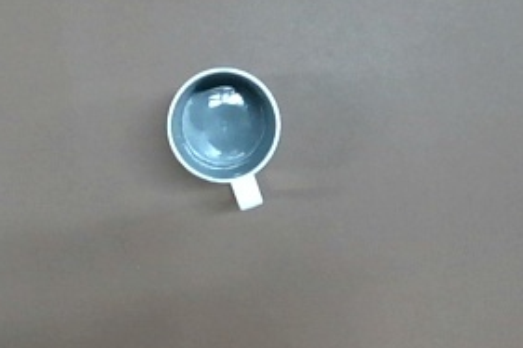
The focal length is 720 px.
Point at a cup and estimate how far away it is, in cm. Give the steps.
Pixel: (222, 118)
Endpoints: (209, 179), (238, 69)
Apparent size = √((238 − 209)² + (179 − 69)²) = 114 px
True size ≈ 8.7 cm
Distance from the camera = focal length × true size ÷ apparent size = 720 × 8.7 ÷ 114 = 54.9 cm
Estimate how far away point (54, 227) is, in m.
0.624
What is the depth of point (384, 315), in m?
0.634
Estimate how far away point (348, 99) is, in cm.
60.7
